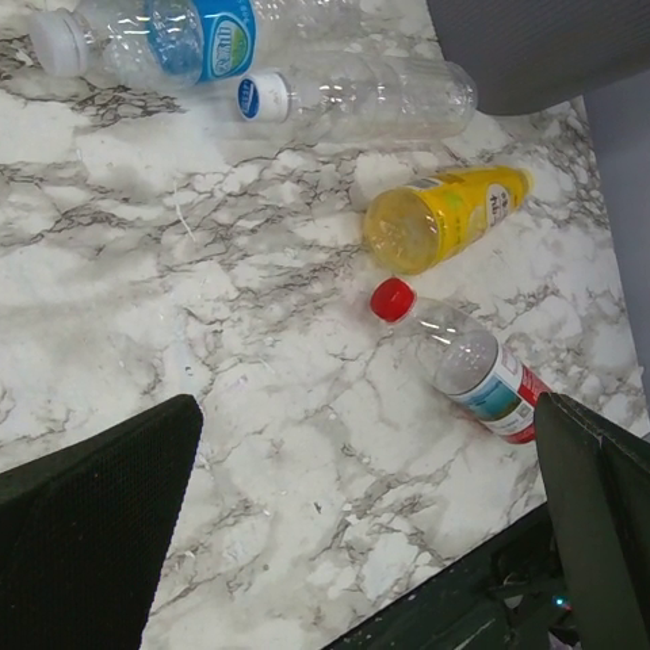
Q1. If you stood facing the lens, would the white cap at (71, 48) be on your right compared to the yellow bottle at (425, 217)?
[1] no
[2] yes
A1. 2

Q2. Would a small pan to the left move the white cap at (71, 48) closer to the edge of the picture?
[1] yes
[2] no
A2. 2

